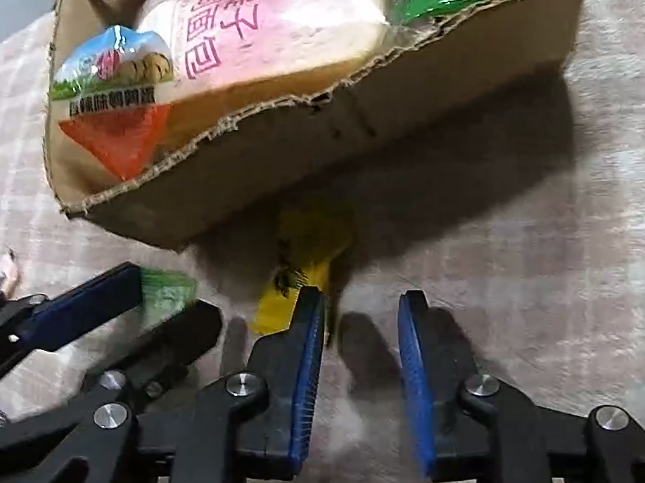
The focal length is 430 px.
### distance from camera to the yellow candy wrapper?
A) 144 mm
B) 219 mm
A

